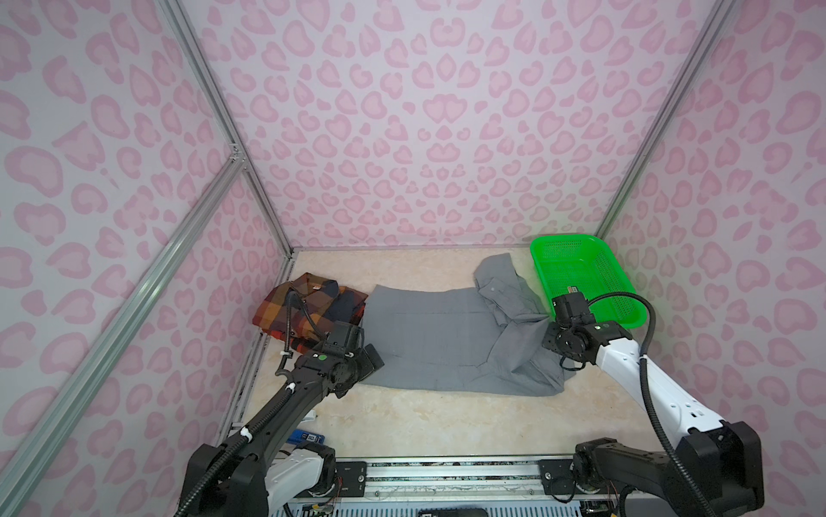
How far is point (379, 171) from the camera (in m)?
1.020
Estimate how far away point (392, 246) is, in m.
1.253
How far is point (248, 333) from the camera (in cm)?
102.5
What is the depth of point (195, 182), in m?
0.787
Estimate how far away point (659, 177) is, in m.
0.942
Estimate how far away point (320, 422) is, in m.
0.835
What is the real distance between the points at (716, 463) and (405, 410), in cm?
62.7
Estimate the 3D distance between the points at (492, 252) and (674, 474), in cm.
86.7
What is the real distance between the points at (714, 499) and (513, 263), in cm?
84.6
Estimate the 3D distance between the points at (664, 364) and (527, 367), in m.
0.403
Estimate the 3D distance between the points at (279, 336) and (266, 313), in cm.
8.0
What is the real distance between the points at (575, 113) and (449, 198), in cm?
43.4
